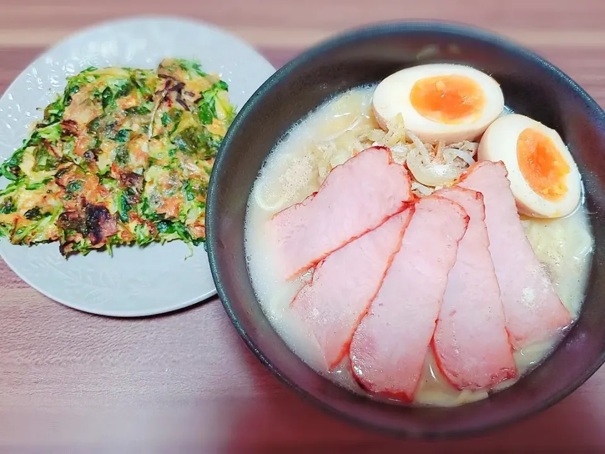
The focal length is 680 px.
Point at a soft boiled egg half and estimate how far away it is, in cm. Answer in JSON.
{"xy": [439, 101], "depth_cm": 29.5}
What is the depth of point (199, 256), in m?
0.318
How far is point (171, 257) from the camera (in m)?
0.320
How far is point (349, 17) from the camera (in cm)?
37.5
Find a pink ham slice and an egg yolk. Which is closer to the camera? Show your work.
Pink ham slice: at (408, 301), depth ≈ 26.2 cm
Egg yolk: at (447, 98), depth ≈ 29.5 cm
Comparison: 26.2 < 29.5
Closer: pink ham slice
